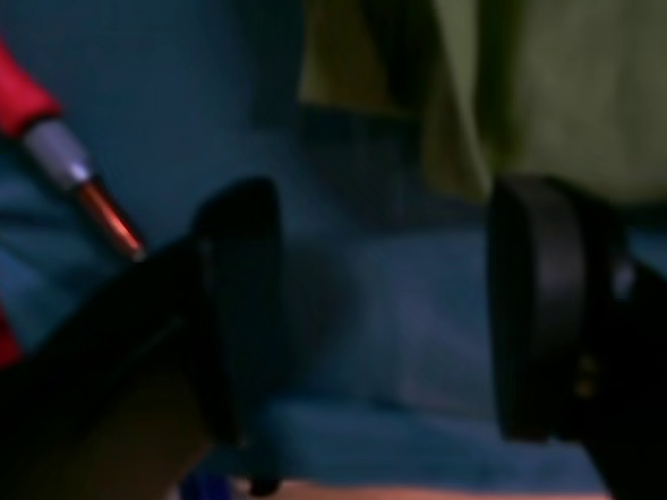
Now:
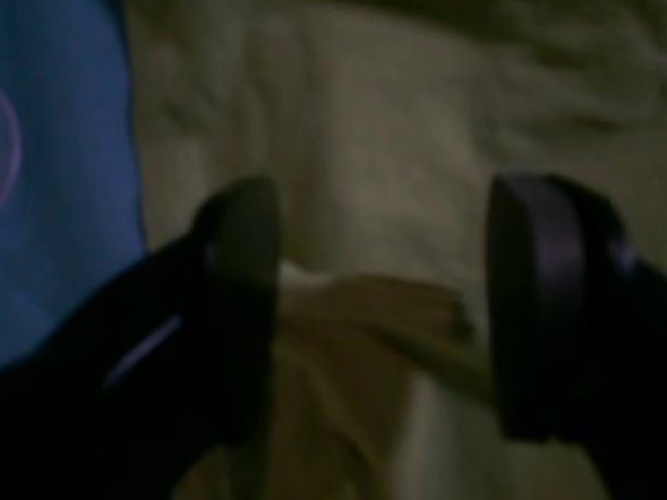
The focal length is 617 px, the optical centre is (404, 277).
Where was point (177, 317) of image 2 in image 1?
on the gripper
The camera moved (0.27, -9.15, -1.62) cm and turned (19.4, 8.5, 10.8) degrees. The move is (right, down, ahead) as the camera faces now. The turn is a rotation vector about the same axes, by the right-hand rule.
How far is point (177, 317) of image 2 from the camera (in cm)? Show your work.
Same point in image 1: it moves with the camera, so can't triangulate
Depth ≈ 7.7 cm
